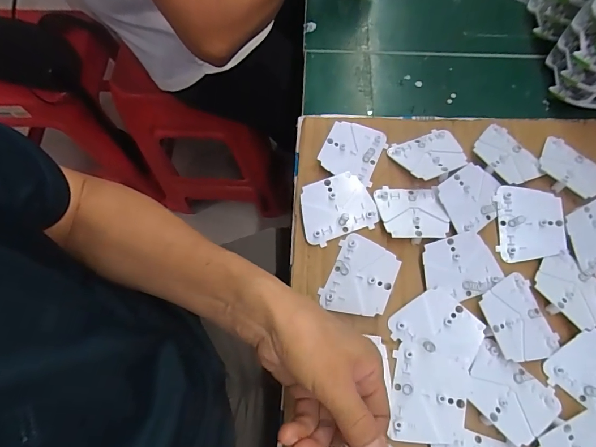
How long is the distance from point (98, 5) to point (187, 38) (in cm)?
23.6

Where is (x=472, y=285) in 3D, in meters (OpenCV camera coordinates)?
(0.179, 0.063, 0.357)

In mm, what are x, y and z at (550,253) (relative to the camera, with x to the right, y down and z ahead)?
(265, 31, 361)

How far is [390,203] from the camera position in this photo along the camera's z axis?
39.6cm

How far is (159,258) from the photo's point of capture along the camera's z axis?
0.315m

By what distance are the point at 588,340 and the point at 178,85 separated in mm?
700

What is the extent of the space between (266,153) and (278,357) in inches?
25.43

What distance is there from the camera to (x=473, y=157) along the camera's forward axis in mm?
405

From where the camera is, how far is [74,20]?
88.5 cm

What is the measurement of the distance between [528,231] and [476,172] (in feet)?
0.279

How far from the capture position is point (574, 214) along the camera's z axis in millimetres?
367

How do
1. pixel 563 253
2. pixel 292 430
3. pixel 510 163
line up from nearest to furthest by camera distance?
1. pixel 292 430
2. pixel 563 253
3. pixel 510 163

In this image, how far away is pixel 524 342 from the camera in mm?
333

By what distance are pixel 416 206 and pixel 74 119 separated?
805 mm

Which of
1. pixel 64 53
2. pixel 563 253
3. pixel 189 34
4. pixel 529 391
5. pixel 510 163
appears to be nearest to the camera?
pixel 529 391

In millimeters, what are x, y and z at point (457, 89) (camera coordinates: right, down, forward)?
(212, -177, 467)

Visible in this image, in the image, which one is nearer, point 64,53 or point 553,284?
point 553,284

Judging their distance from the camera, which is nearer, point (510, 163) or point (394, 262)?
point (394, 262)

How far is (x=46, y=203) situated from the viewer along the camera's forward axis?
0.298m

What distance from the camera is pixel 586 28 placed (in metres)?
0.415

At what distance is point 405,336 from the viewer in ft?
1.142

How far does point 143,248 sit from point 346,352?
18.9 centimetres
